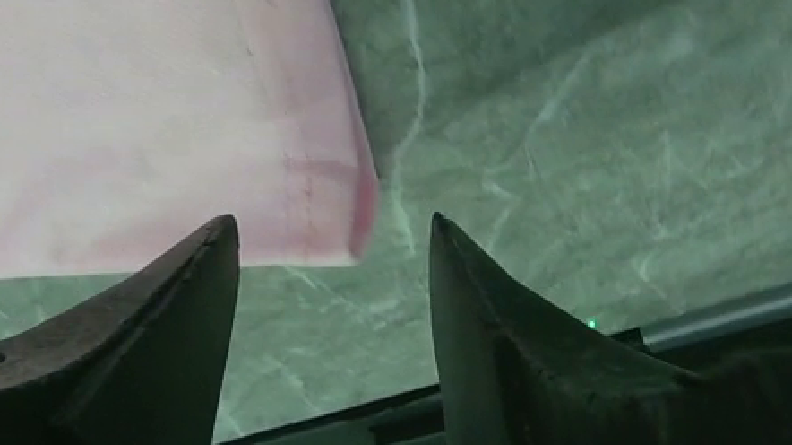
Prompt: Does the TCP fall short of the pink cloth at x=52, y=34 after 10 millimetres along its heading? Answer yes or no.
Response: yes

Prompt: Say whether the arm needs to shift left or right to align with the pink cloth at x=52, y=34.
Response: left

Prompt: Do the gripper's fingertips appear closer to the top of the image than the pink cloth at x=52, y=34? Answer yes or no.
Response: no

